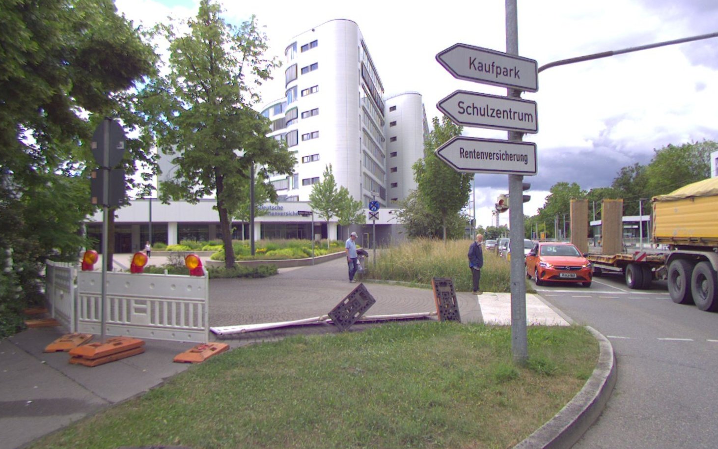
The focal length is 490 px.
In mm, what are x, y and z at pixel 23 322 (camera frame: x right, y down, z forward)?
(-5610, 1570, 7801)

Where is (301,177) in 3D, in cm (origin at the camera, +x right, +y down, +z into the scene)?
(-871, -690, 7335)

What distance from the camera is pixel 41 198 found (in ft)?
34.0

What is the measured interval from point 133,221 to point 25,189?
49.7m

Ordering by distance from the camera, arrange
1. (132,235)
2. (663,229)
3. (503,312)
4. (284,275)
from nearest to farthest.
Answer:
(503,312) → (663,229) → (284,275) → (132,235)

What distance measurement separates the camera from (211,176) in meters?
22.2

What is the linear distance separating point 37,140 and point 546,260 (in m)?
15.5

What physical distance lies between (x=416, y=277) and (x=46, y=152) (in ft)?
37.7

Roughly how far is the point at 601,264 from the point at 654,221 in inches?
237

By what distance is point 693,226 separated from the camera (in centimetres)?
1189

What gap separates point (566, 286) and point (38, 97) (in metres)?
14.9

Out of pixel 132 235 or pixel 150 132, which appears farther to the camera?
pixel 132 235

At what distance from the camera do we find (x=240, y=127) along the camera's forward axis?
1909 centimetres

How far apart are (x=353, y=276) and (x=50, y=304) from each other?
396 inches

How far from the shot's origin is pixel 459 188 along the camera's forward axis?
79.9 feet

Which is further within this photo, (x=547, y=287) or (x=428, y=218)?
(x=428, y=218)

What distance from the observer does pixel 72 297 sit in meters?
6.97

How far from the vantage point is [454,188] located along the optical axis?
23.3 meters

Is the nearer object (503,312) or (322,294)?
(503,312)

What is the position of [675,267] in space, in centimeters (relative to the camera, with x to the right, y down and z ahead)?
(804, 107, 1298)

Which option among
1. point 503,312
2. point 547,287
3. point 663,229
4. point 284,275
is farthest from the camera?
point 284,275

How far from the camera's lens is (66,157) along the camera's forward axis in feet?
58.2

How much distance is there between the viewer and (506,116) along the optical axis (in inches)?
211
